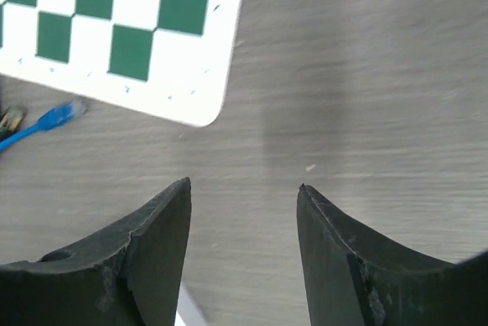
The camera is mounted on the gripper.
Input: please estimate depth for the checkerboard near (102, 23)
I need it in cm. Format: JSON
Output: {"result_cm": 26.3}
